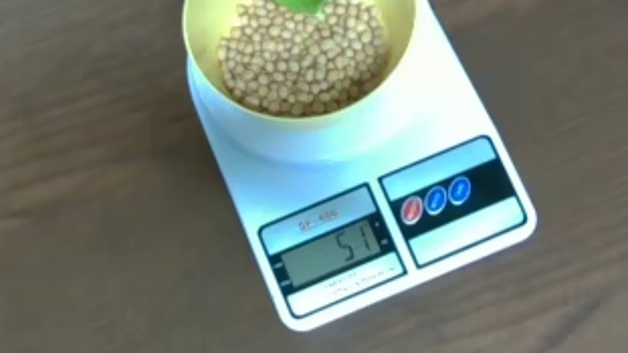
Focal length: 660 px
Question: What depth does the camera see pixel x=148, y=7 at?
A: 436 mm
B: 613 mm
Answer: A

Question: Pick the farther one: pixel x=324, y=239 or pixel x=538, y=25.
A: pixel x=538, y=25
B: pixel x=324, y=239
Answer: A

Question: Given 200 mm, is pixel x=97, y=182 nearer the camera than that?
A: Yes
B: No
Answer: B

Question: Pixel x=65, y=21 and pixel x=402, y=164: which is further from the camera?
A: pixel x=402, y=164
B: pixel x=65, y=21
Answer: B

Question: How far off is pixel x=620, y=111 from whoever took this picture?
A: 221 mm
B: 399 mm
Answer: B

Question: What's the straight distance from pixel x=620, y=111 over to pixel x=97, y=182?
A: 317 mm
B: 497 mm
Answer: A

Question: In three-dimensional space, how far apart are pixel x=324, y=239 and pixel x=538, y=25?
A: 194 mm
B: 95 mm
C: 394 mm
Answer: A

